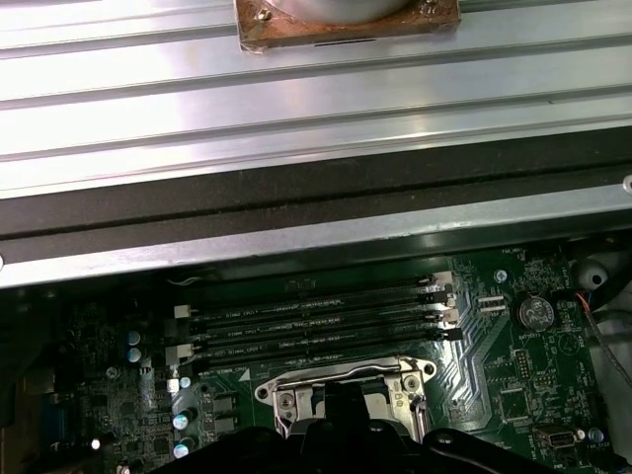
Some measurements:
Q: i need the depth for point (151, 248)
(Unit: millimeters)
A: 79 millimeters
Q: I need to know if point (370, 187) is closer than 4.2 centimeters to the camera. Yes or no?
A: No
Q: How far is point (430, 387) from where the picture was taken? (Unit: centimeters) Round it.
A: 22 centimeters
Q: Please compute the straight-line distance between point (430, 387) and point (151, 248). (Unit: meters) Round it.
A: 0.19 meters
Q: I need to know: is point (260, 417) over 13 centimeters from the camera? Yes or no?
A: Yes
